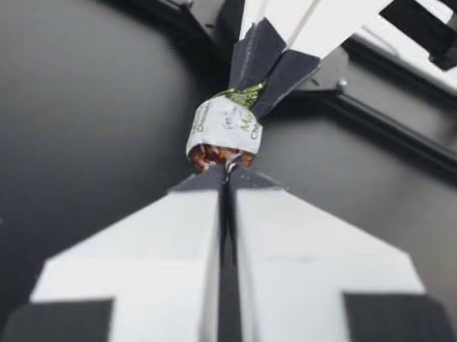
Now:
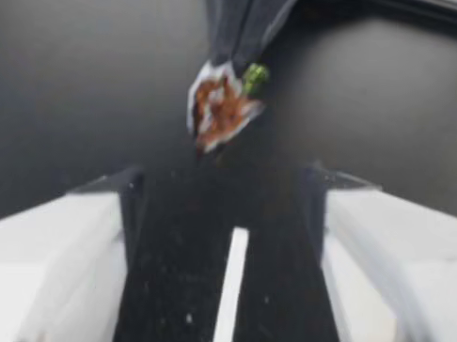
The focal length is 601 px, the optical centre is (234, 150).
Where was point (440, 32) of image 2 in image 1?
[380, 147]
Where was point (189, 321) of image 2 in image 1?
out of view
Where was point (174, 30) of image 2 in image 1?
[136, 90]
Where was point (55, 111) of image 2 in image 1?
[2, 146]
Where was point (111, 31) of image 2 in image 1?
[74, 77]
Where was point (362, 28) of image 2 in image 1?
[311, 128]
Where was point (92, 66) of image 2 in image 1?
[49, 108]
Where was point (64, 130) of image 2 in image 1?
[7, 168]
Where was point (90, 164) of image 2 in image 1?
[27, 209]
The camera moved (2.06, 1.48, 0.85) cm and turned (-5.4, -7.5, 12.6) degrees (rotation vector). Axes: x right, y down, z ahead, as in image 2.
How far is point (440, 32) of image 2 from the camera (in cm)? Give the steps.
Same point in image 1: (380, 147)
Lens distortion: small
With the camera's turn undone = (380, 147) rotated by (5.4, 7.5, -12.6) degrees = (457, 47)
Disparity in x = 457 - 440 = 17 px
Pixels from centre = 457 - 234 = 223 px
Depth = (focal length * move right - pixels from centre * move ahead) / disparity = (601 * 2.06 - 223 * 0.85) / 17 = (1238.06 - 189.55) / 17 = 1048.51 / 17 = 61.7 cm
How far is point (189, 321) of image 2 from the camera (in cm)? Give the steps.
Same point in image 1: out of view, so can't triangulate
Depth: about 33.5 cm
